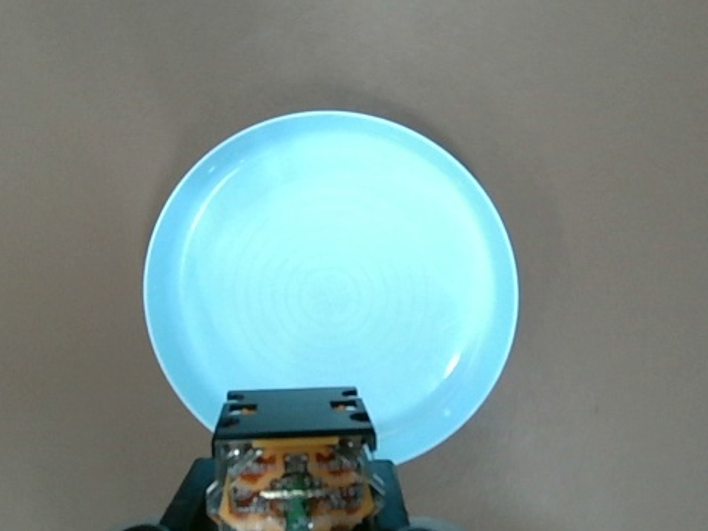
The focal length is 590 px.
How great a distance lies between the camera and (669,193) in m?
0.296

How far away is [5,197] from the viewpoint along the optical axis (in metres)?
0.304

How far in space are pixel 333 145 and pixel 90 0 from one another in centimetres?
13.7

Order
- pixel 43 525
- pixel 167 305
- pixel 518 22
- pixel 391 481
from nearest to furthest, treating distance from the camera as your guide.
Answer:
pixel 391 481
pixel 518 22
pixel 167 305
pixel 43 525

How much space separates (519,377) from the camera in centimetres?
31.8

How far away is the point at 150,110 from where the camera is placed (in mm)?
294

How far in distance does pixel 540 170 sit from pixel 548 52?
54mm

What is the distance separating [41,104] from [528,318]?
0.272 metres

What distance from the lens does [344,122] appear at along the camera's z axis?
0.917 feet

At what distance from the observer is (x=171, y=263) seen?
0.981ft

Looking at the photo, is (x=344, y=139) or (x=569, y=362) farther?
(x=569, y=362)

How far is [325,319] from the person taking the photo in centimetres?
31.0

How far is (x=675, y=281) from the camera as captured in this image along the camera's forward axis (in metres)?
0.305

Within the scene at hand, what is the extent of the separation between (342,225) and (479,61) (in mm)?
102

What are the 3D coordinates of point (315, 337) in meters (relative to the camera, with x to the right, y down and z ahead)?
(-0.021, 0.038, 0.312)

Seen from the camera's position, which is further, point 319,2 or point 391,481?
point 319,2

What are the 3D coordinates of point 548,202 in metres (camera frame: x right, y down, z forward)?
(0.096, -0.031, 0.299)

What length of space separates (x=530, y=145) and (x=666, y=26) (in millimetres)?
79

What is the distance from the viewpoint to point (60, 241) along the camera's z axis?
0.308m

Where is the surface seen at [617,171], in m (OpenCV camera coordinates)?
(0.128, -0.046, 0.295)

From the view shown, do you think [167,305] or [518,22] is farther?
[167,305]

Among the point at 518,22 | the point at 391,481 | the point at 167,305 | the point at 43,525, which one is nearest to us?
the point at 391,481
